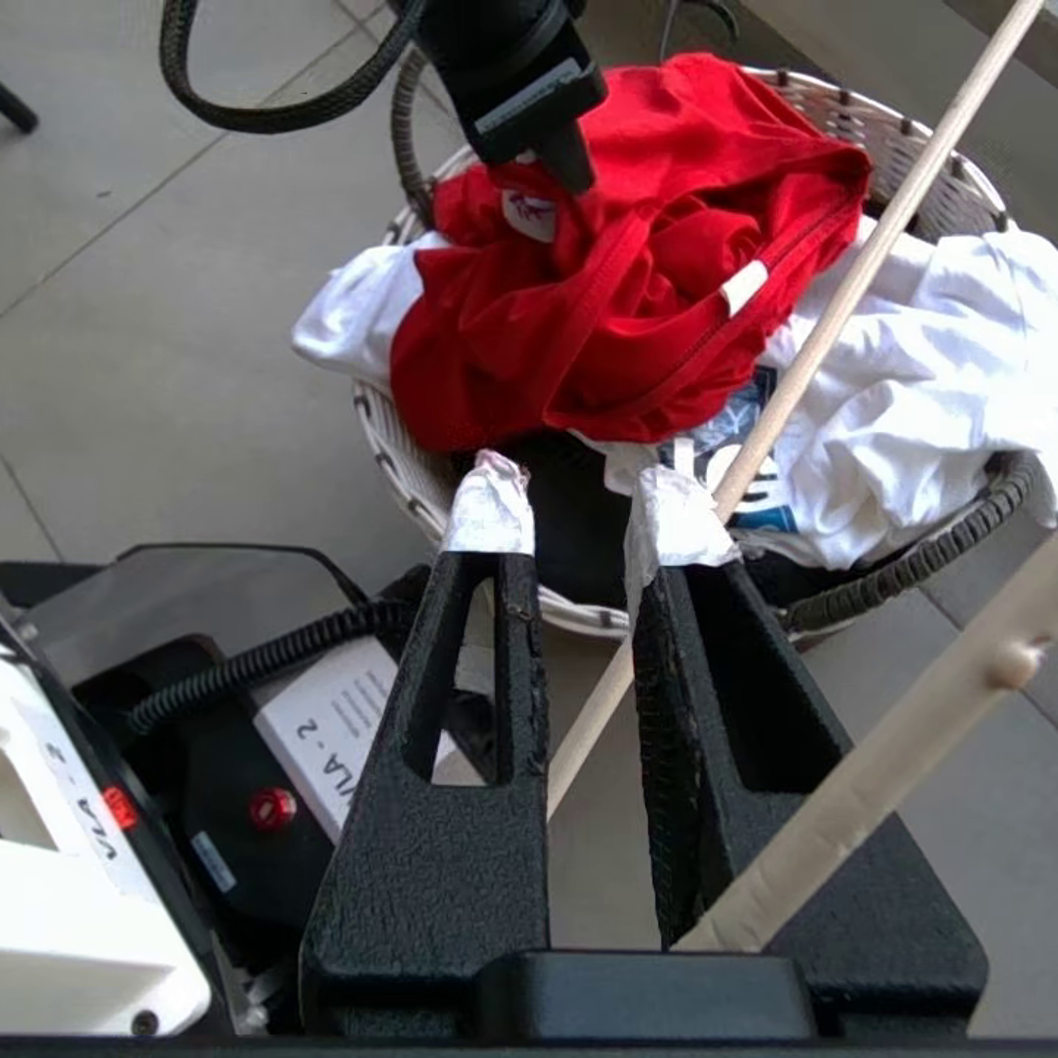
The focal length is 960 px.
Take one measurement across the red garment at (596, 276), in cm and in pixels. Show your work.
Real size ≈ 25.4 cm
Edges: (470, 447), (747, 75)
Size in the image = sqrt((747 - 470)^2 + (447 - 75)^2) = 464 px
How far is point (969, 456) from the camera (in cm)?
44.4
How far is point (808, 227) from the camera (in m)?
0.480
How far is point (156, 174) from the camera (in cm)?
107.0
